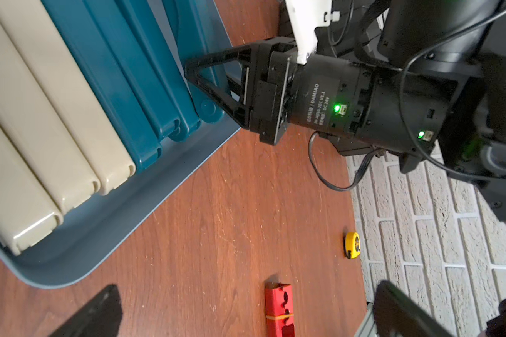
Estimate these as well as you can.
Say whether the box seen at [132, 223] is left of the gripper.
Yes

Estimate the camera's range to the box seen at [132, 223].
18.3 centimeters

